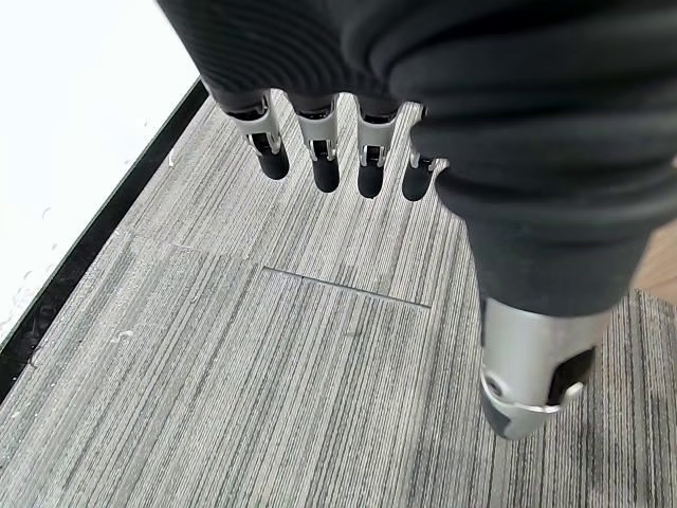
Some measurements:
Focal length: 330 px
Question: Any idea how far the spot at pixel (540, 412) is from the spot at pixel (636, 315)? Answer in cm.
Answer: 43.8

Question: For the log: distance between the spot at pixel (374, 472) and the spot at pixel (257, 481)? Answer in cm.
Answer: 12.0

Question: What distance separates the spot at pixel (380, 313) from the camera? Answer in cm.
Answer: 39.5

Question: Could you figure out which of the spot at pixel (374, 472) and the spot at pixel (636, 315) is farther away?
Answer: spot at pixel (636, 315)

Question: The spot at pixel (257, 481) is how far from the camera? Answer in cm.
Answer: 33.7

Question: The spot at pixel (475, 457) is less than 70 cm from camera, true?
Answer: Yes

